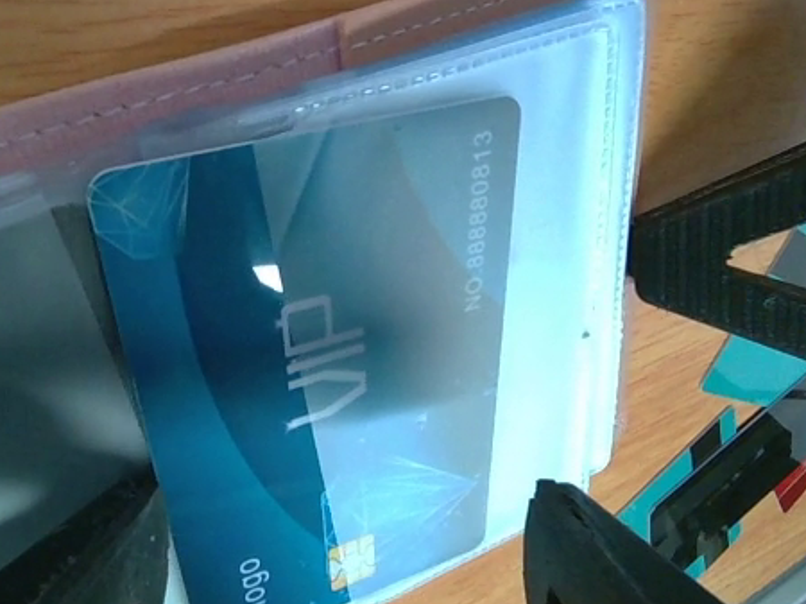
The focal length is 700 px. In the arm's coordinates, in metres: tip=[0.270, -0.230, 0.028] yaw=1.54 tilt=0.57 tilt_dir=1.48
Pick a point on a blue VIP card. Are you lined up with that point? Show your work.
Blue VIP card: pixel (307, 284)
Where the gripper would land: (304, 469)
Offset right in the picture ≈ 0.002 m
Offset up in the picture ≈ 0.030 m
Picture right, in the arm's axes = (cos(yaw), sin(yaw)) = (cos(1.54), sin(1.54)) = (0.031, 1.000)
Picture up, in the arm's axes = (-sin(yaw), cos(yaw)) = (-1.000, 0.031)
Move = offset right * picture right + offset up * picture up = 0.002 * (0.031, 1.000) + 0.030 * (-1.000, 0.031) = (-0.030, 0.003) m
Goal = tip + move = (0.270, -0.230) + (-0.030, 0.003) = (0.240, -0.227) m
Length of the move = sqrt((-0.030)^2 + 0.003^2) = 0.030 m
Lined up (within 0.02 m)? 0.030 >= 0.02, so no
